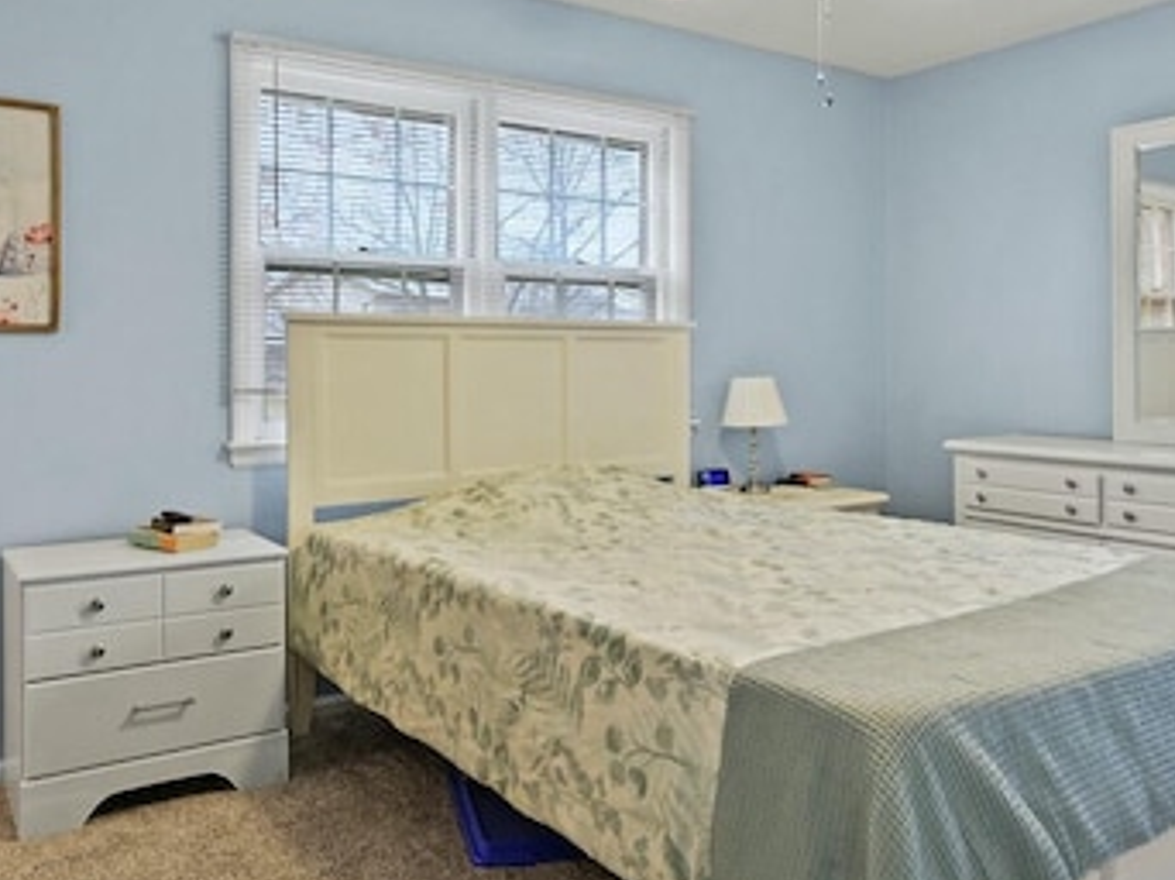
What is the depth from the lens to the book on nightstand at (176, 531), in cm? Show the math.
Opposite edges: (136, 526), (220, 540)
Physical size across the line of sight ≈ 23.7 cm
Size in the image = √((220 - 136)² + (540 - 526)²) = 85 px
Focal length ≈ 1050 px
Distance from the camera = focal length · physical size / size in the image = 1050 · 23.7 / 85 = 292.8 cm
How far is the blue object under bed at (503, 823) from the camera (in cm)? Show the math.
Opposite edges: (450, 774), (579, 858)
Physical size across the line of sight ≈ 37.8 cm
Size in the image = √((579 - 450)² + (858 - 774)²) = 154 px
Distance from the camera = focal length · physical size / size in the image = 1050 · 37.8 / 154 = 257.7 cm
